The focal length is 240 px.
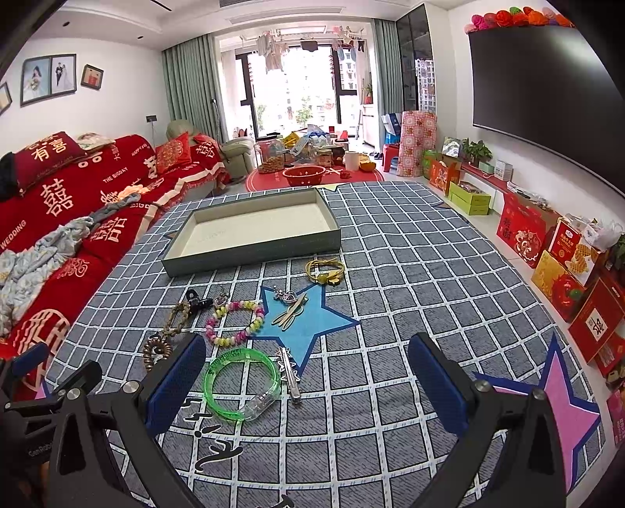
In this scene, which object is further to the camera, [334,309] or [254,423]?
[334,309]

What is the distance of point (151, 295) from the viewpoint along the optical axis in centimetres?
32.4

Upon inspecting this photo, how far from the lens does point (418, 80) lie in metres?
2.052

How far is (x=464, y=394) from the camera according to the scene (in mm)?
57

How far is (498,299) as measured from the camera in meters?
0.247

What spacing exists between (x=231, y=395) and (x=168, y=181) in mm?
1732

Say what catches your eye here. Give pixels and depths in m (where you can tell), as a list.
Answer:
- empty grey-green tray (250,253): 0.352 m
- television (547,86)
- braided bracelet (176,319)
- brown bead bracelet (156,350)
- yellow cord bracelet (325,270)
- clear green bangle (242,383)

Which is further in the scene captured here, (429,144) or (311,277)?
(429,144)

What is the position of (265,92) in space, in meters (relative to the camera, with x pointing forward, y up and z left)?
(3.769, 3.418, 0.787)

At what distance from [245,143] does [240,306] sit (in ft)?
8.595

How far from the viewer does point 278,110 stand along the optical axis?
401.0cm

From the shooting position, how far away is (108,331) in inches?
10.38

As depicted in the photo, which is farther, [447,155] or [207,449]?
[447,155]

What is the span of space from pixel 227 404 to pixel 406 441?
16.1cm

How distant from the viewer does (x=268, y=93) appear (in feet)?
12.412

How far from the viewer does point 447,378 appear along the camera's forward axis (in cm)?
6.7

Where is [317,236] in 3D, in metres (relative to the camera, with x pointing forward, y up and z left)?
(0.353, 0.045, -0.017)

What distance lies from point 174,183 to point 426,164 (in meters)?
2.451
